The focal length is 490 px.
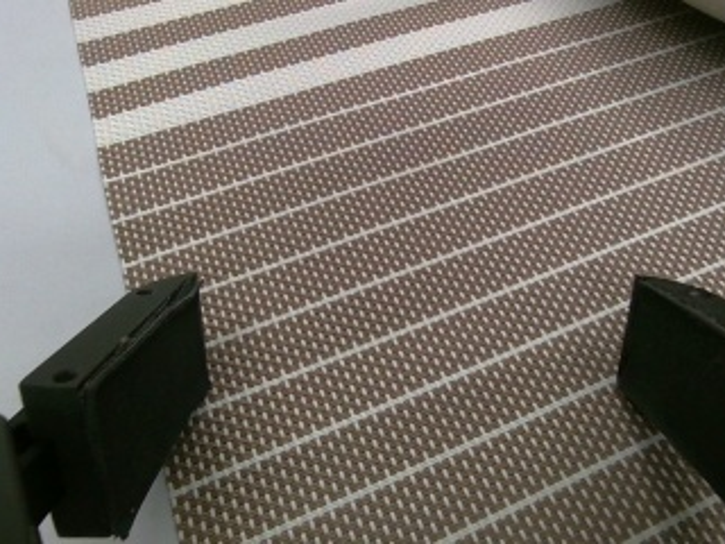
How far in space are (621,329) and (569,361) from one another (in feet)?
0.047

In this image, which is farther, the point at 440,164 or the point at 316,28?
the point at 316,28

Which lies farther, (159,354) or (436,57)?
(436,57)

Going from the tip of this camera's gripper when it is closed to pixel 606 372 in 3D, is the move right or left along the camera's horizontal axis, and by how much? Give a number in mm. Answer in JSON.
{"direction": "right", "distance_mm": 39}

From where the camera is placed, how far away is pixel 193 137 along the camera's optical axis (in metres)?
0.132

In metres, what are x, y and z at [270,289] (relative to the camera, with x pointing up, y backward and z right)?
(-0.004, -0.110, -0.020)

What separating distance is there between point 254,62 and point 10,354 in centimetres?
9.9

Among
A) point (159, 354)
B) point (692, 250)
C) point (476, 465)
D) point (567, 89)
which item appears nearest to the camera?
point (159, 354)

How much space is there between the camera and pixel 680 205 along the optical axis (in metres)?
0.119

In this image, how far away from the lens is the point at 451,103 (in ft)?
0.447

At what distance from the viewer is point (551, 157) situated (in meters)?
0.126

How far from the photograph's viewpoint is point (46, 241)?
11.8 cm

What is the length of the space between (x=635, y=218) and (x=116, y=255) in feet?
0.406

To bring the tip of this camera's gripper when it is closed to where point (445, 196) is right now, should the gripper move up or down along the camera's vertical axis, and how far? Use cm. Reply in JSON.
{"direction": "up", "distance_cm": 2.6}

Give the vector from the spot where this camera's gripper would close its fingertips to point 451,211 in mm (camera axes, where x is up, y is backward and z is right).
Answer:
(22, -6, 10)

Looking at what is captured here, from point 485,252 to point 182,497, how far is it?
0.080 meters

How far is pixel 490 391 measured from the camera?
0.324 feet

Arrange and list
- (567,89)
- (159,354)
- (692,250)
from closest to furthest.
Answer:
(159,354), (692,250), (567,89)

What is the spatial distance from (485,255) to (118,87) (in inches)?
4.46

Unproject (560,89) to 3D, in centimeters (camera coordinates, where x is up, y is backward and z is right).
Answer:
(5.2, -13.8, 5.6)

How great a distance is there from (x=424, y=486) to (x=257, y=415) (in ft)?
0.115

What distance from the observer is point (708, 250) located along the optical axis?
4.43 inches

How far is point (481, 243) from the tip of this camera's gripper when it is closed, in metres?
0.022

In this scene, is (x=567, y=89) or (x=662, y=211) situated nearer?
(x=662, y=211)

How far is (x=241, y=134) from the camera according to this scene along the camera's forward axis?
0.132 metres

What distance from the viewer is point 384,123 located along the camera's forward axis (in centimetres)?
13.3

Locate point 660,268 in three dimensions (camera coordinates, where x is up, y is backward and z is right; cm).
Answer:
(0.1, -11.1, 6.8)
